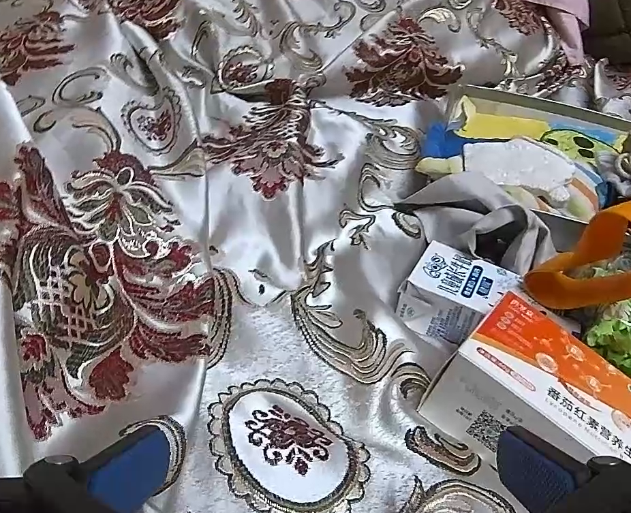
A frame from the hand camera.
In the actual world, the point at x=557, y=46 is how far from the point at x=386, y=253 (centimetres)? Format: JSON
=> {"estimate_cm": 61.9}
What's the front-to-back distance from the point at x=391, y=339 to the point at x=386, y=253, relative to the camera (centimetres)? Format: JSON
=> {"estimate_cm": 5.8}
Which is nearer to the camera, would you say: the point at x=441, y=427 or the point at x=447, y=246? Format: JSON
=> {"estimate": "point at x=441, y=427"}
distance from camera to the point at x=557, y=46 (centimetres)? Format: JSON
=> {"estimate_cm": 71.5}
